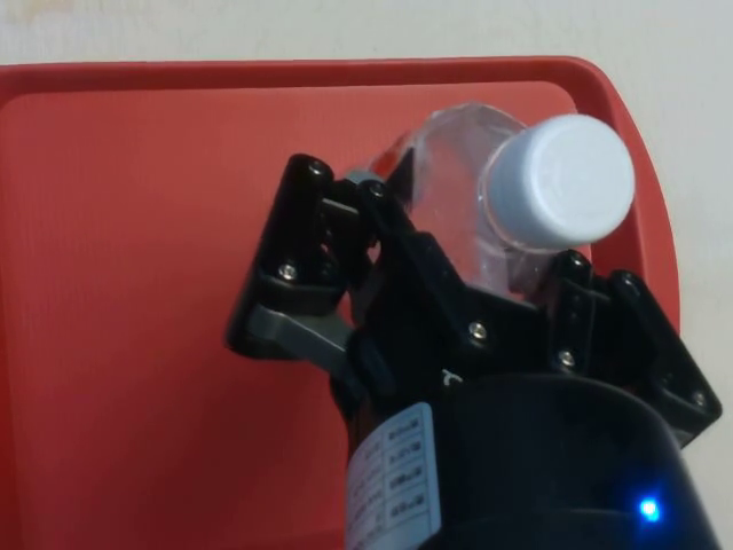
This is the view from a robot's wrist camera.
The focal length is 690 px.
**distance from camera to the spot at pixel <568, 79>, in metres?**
0.414 metres

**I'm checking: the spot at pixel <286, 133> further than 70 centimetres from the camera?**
no

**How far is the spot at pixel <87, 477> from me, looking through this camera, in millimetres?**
350 millimetres

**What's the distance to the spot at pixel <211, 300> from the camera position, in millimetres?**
367 millimetres

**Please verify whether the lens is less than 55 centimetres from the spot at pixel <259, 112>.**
yes

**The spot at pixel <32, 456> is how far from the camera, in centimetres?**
34.3 centimetres

